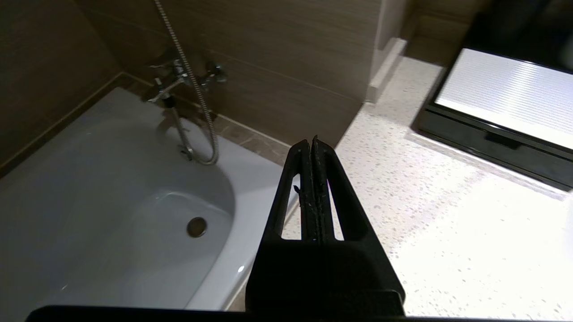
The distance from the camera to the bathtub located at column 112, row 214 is 106.3 cm.
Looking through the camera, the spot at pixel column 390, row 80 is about 54.4 cm away.
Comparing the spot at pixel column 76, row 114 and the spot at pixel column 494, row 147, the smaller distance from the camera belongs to the spot at pixel column 494, row 147.
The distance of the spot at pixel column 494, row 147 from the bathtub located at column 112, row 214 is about 116.3 cm.
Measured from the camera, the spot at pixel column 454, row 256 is 37.0 cm away.
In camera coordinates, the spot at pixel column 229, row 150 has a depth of 79.0 cm.
